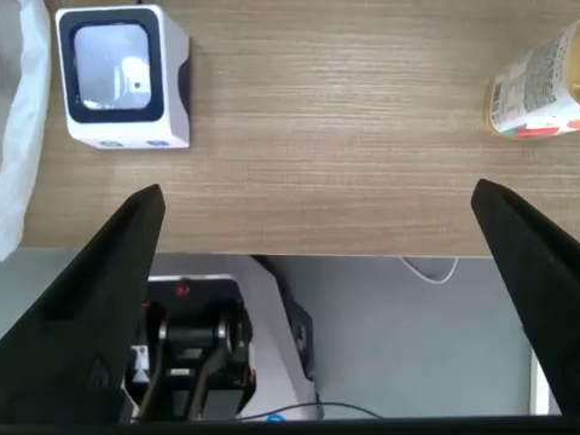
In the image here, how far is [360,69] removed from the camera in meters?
0.332

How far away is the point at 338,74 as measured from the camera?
13.11 inches

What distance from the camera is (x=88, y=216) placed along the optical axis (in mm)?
350

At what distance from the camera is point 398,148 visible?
333 mm

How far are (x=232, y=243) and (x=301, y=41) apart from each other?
7.15 inches

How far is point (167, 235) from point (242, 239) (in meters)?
0.067

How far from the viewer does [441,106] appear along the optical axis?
0.330m

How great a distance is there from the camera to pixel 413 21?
0.328 m

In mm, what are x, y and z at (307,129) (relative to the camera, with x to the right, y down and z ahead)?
(15, -75, 336)

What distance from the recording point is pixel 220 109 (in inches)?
13.35

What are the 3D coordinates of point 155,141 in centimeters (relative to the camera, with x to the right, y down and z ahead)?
(-11.2, -6.3, 32.7)

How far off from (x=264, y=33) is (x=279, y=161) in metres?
0.110

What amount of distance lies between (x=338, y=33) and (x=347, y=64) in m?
0.027

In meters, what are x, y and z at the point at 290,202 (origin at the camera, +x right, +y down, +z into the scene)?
(0.000, -0.013, 0.340)

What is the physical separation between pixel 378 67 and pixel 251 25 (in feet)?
0.371

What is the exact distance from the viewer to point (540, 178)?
13.02 inches

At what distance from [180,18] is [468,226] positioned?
0.997 feet

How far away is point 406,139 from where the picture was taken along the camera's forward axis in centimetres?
33.3
